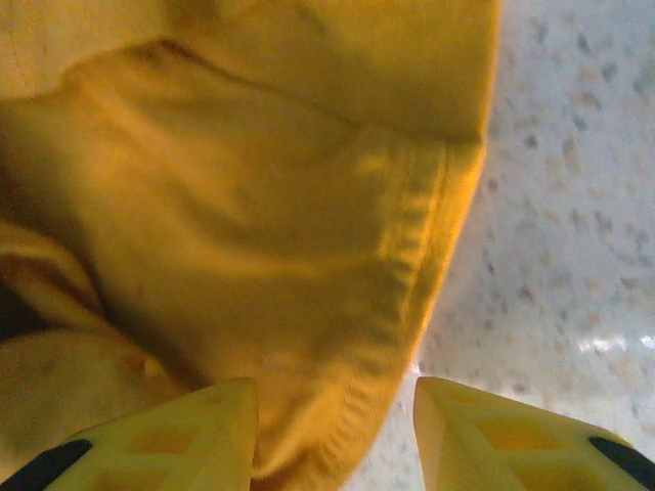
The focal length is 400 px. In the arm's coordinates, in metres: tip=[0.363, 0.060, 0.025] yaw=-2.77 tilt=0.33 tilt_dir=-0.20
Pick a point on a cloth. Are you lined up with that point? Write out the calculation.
Cloth: pixel (237, 191)
Spot straight below the gripper: (342, 382)
Offset right in the image ~ -0.025 m
Offset up in the image ~ 0.045 m
Image right, in the arm's axes = (cos(yaw), sin(yaw)) = (cos(-2.77), sin(-2.77)) = (-0.932, -0.363)
Image up, in the arm's axes = (-sin(yaw), cos(yaw)) = (0.363, -0.932)
Move = offset right * image right + offset up * image up = -0.025 * (-0.932, -0.363) + 0.045 * (0.363, -0.932) = (0.040, -0.033) m
New position = tip + move = (0.363, 0.060) + (0.040, -0.033) = (0.403, 0.027) m
Length of the move = sqrt(0.040**2 + (-0.033)**2) = 0.052 m
Lined up (within 0.02 m)? 0.052 >= 0.02, so no
